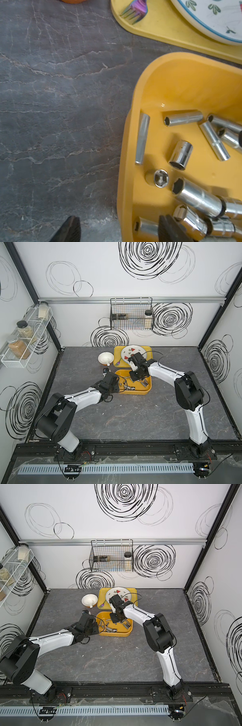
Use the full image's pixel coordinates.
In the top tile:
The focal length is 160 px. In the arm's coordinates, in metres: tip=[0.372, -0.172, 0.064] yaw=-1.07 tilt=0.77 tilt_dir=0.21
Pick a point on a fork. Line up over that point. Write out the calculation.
Fork: at (135, 7)
Spot straight below the gripper: (118, 222)
Gap right in the picture ≈ 0.034 m
Gap up in the picture ≈ 0.217 m
Picture right, in the arm's axes = (cos(yaw), sin(yaw)) = (cos(-1.07), sin(-1.07)) = (0.480, -0.877)
Picture up, in the arm's axes = (-sin(yaw), cos(yaw)) = (0.877, 0.480)
Move = gap right * picture right + gap up * picture up = 0.034 * (0.480, -0.877) + 0.217 * (0.877, 0.480) = (0.207, 0.074) m
New position = tip + move = (0.372, -0.172) + (0.207, 0.074) = (0.579, -0.098) m
Length of the move = sqrt(0.207^2 + 0.074^2) = 0.220 m
Lined up to begin with (within 0.02 m)? 0.220 >= 0.02, so no
